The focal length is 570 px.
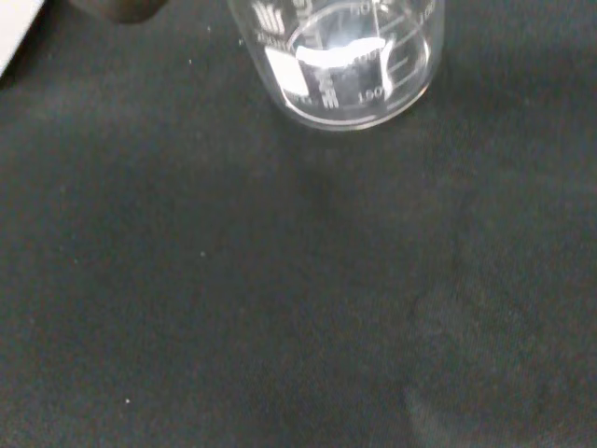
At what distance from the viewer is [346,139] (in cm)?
18.8

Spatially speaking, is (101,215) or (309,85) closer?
(309,85)

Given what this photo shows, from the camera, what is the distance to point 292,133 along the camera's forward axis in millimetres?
193

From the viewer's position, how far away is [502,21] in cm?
19.4

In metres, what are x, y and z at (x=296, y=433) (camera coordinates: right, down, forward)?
(-0.001, 0.056, 0.155)

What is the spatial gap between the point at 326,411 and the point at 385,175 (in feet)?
0.241

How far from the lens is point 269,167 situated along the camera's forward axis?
19.0 cm

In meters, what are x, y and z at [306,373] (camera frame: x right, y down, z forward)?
(0.001, 0.042, 0.160)

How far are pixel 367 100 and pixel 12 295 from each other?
5.19 inches

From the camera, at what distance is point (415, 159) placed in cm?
18.0

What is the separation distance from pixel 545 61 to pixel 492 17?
0.025 metres

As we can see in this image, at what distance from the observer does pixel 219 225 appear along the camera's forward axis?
7.28 inches

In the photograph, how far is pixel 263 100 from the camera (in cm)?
20.2

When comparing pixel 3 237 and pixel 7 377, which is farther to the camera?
pixel 3 237

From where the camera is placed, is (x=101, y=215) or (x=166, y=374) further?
(x=101, y=215)

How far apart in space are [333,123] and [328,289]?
0.178 feet

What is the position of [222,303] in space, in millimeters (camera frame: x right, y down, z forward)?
(-24, 24, 174)

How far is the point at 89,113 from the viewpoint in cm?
21.5

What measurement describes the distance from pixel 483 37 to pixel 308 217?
0.086m

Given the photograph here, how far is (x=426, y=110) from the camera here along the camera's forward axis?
0.187 m

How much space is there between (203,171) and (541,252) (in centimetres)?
10.9
